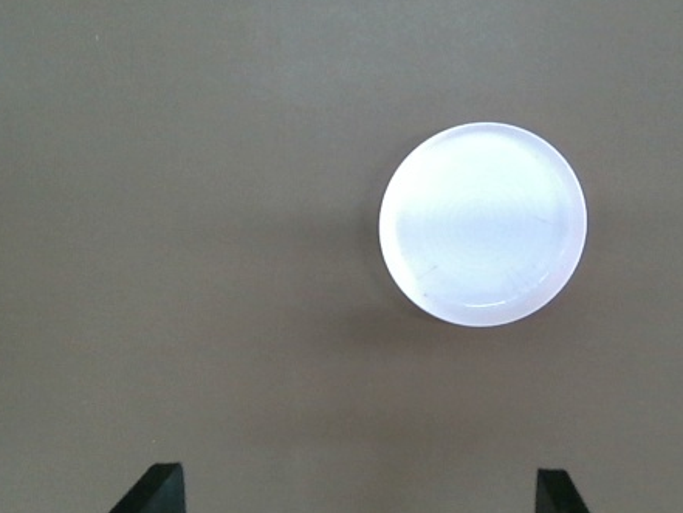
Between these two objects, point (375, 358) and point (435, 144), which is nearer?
point (435, 144)

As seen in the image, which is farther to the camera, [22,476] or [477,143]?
[22,476]

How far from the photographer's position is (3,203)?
1.930 feet

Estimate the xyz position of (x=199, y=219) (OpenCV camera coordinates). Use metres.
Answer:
(-0.130, -0.034, 0.571)

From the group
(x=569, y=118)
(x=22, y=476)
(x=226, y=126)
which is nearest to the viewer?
(x=569, y=118)

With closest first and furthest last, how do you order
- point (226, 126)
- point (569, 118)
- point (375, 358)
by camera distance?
point (569, 118) < point (226, 126) < point (375, 358)

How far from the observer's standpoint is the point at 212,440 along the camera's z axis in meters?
0.62

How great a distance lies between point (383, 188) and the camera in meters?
0.55

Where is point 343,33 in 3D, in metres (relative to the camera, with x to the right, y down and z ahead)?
(0.002, -0.191, 0.519)

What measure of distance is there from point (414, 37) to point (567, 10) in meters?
0.13

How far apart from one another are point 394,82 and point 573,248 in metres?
0.22

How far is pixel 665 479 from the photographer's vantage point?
57.8cm

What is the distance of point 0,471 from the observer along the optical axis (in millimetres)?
657

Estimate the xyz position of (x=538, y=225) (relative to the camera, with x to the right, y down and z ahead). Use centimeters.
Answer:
(18.0, -2.8, 53.3)

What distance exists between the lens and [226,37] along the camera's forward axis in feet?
1.74

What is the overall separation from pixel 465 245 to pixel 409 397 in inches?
6.41

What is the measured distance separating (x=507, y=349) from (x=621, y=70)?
27.4cm

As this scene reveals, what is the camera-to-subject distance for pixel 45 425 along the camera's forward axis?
0.64 metres

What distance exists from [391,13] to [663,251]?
0.33 meters

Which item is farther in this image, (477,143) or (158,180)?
(158,180)

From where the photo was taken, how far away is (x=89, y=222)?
583 millimetres

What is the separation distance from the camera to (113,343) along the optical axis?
0.61 metres

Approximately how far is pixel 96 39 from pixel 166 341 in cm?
28.1
